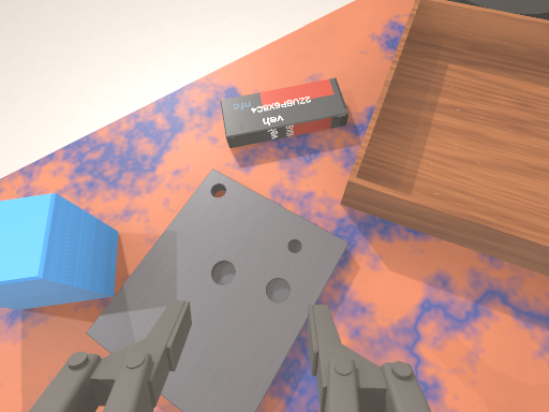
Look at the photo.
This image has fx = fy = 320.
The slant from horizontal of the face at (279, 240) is 0°.
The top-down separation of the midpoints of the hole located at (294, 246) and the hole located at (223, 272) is 43mm.
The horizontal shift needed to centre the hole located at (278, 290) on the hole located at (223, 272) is 33mm.
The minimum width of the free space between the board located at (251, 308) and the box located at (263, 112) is 22mm.
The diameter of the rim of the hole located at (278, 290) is 14mm.
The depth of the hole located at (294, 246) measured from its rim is 6mm.
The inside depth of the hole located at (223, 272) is 5mm.
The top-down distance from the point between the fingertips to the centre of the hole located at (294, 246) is 45mm.
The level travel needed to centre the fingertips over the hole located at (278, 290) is 19mm.
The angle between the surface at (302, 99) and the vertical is 90°.
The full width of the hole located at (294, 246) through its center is 8mm.
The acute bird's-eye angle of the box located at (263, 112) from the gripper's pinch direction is 12°.
